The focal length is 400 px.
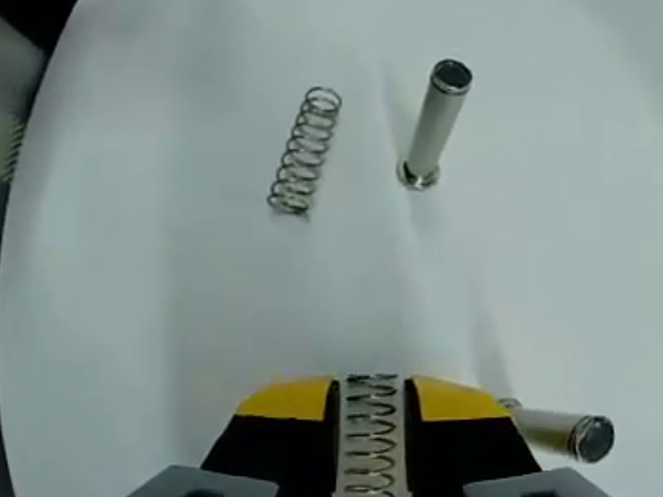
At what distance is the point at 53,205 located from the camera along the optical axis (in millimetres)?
151

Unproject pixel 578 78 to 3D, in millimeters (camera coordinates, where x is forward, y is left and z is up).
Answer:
(173, -134, 89)

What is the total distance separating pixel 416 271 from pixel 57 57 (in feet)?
0.781

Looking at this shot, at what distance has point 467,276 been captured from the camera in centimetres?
14.0

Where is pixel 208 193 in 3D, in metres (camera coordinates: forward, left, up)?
(0.152, 0.048, 0.021)

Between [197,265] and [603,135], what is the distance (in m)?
0.195

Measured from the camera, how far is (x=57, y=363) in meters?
0.129

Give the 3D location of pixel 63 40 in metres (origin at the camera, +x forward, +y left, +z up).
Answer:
(0.188, 0.176, 0.125)

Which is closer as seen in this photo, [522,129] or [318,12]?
[522,129]

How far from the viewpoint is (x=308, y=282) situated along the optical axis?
0.460 feet

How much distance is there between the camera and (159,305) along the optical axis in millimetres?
138

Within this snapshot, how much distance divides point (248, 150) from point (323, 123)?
33mm

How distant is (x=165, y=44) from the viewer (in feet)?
0.594

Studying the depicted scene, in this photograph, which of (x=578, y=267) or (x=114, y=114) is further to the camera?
(x=114, y=114)

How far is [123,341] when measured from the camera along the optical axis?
5.24 inches

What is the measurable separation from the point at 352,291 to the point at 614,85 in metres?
0.188

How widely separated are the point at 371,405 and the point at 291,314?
41 millimetres

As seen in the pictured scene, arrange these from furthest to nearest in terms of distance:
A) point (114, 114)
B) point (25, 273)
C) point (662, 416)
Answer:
point (114, 114) > point (25, 273) > point (662, 416)

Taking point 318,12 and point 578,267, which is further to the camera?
point 318,12

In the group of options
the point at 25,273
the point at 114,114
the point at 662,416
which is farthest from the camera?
the point at 114,114

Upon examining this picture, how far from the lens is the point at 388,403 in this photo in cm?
12.6

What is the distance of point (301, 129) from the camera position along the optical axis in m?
0.161

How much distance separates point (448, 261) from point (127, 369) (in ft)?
0.410
